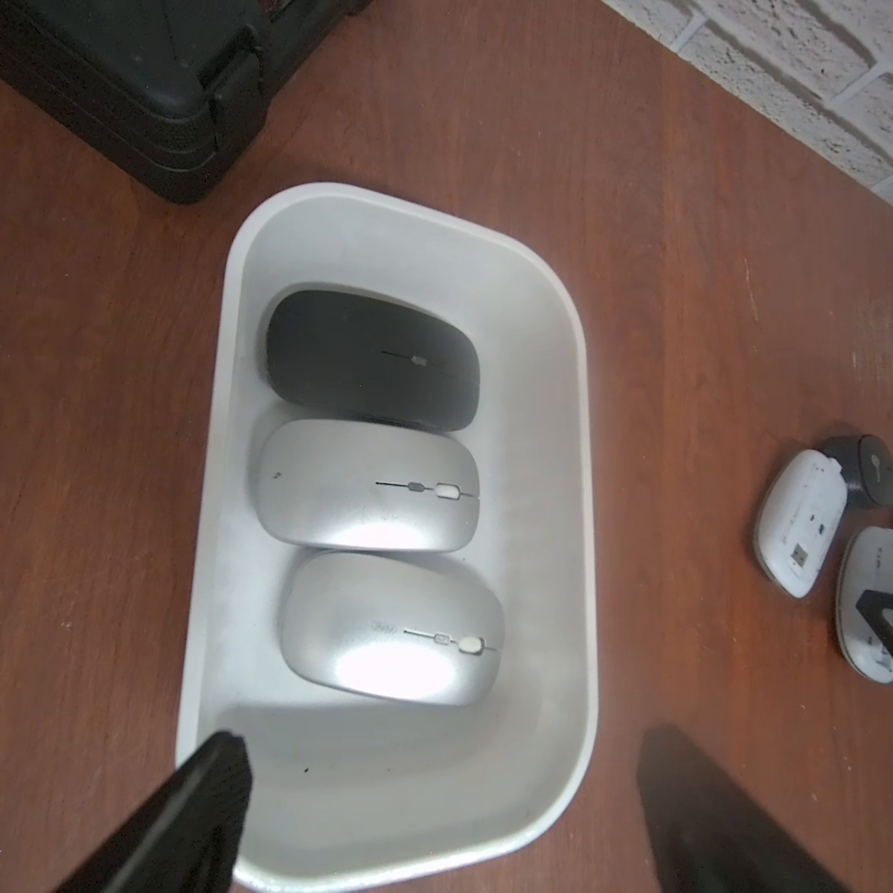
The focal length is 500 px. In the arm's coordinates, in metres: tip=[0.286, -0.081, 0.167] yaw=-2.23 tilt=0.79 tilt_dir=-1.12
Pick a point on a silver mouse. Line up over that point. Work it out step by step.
Silver mouse: at (388, 627)
Where the gripper would land: (320, 651)
Error right in the picture ≈ 0.028 m
Error up in the picture ≈ 0.008 m
Picture right, in the arm's axes = (cos(yaw), sin(yaw)) = (cos(-2.23), sin(-2.23)) = (-0.612, -0.790)
Picture up, in the arm's axes = (-sin(yaw), cos(yaw)) = (0.790, -0.612)
Move = error right × picture right + error up × picture up = 0.028 × (-0.612, -0.790) + 0.008 × (0.790, -0.612) = (-0.011, -0.027) m
New position = tip + move = (0.286, -0.081) + (-0.011, -0.027) = (0.275, -0.108) m
Length of the move = √((-0.011)² + (-0.027)²) = 0.029 m
Lined up before the move (within 0.02 m)? 0.029 ≥ 0.02, so no
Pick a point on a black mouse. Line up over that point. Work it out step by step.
Black mouse: at (367, 358)
Where the gripper would land: (320, 651)
Error right in the picture ≈ 0.014 m
Error up in the picture ≈ 0.124 m
Picture right, in the arm's axes = (cos(yaw), sin(yaw)) = (cos(-2.23), sin(-2.23)) = (-0.612, -0.790)
Picture up, in the arm's axes = (-sin(yaw), cos(yaw)) = (0.790, -0.612)
Move = error right × picture right + error up × picture up = 0.014 × (-0.612, -0.790) + 0.124 × (0.790, -0.612) = (0.089, -0.087) m
New position = tip + move = (0.286, -0.081) + (0.089, -0.087) = (0.375, -0.168) m
Length of the move = √(0.089² + (-0.087)²) = 0.124 m
Lined up before the move (within 0.02 m)? 0.124 ≥ 0.02, so no
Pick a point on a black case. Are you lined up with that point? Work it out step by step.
Black case: at (159, 79)
Where the gripper would land: (320, 651)
Error right in the picture ≈ -0.078 m
Error up in the picture ≈ 0.197 m
Picture right, in the arm's axes = (cos(yaw), sin(yaw)) = (cos(-2.23), sin(-2.23)) = (-0.612, -0.790)
Picture up, in the arm's axes = (-sin(yaw), cos(yaw)) = (0.790, -0.612)
Move = error right × picture right + error up × picture up = -0.078 × (-0.612, -0.790) + 0.197 × (0.790, -0.612) = (0.203, -0.059) m
New position = tip + move = (0.286, -0.081) + (0.203, -0.059) = (0.489, -0.140) m
Length of the move = √(0.203² + (-0.059)²) = 0.211 m
Lined up (within 0.02 m)? 0.211 ≥ 0.02, so no
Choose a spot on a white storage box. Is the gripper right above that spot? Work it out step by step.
White storage box: at (393, 792)
Where the gripper would land: (320, 651)
Error right in the picture ≈ 0.033 m
Error up in the picture ≈ -0.056 m
Picture right, in the arm's axes = (cos(yaw), sin(yaw)) = (cos(-2.23), sin(-2.23)) = (-0.612, -0.790)
Picture up, in the arm's axes = (-sin(yaw), cos(yaw)) = (0.790, -0.612)
Move = error right × picture right + error up × picture up = 0.033 × (-0.612, -0.790) + (-0.056) × (0.790, -0.612) = (-0.064, 0.008) m
New position = tip + move = (0.286, -0.081) + (-0.064, 0.008) = (0.222, -0.073) m
Length of the move = √((-0.064)² + 0.008²) = 0.064 m
Lined up (within 0.02 m)? 0.064 ≥ 0.02, so no
